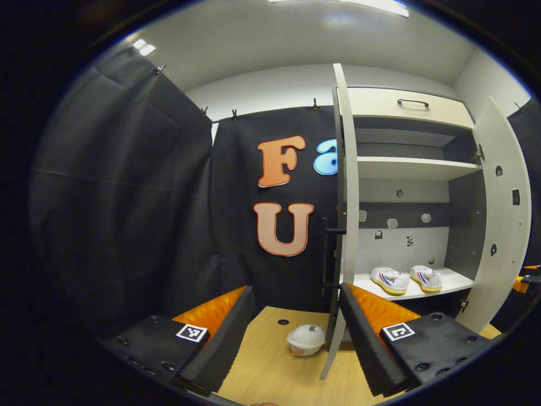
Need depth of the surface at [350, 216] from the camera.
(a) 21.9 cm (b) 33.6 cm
(a) 21.9 cm

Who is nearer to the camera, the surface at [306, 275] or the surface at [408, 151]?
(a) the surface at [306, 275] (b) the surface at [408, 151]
(b) the surface at [408, 151]

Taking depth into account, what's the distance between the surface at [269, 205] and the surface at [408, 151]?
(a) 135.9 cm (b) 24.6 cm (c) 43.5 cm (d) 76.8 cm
(d) 76.8 cm

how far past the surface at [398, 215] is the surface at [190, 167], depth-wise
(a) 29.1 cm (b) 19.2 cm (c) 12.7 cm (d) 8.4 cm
(a) 29.1 cm

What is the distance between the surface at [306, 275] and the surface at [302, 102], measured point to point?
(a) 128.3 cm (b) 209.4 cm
(a) 128.3 cm

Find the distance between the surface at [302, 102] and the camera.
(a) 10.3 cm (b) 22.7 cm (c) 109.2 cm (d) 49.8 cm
(c) 109.2 cm

